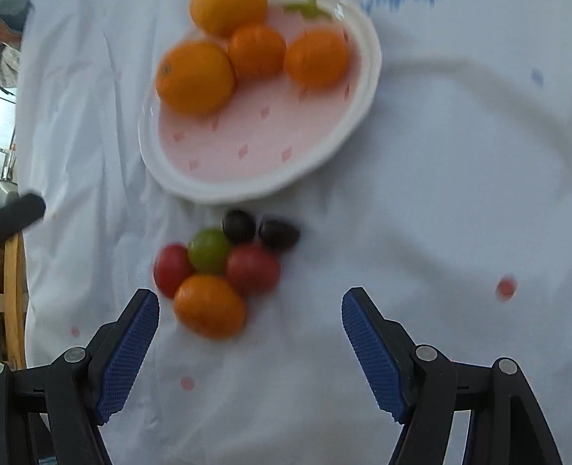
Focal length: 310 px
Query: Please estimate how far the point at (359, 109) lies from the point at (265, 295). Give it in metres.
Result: Roughly 0.121 m.
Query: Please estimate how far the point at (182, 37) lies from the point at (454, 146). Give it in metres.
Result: Roughly 0.263 m.
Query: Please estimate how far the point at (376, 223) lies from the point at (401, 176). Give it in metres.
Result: Roughly 0.029 m.
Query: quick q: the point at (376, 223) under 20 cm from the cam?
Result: Yep.
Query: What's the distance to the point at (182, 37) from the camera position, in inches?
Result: Roughly 9.7 in.
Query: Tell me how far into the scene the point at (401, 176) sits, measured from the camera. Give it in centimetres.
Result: Roughly 15.9 cm.
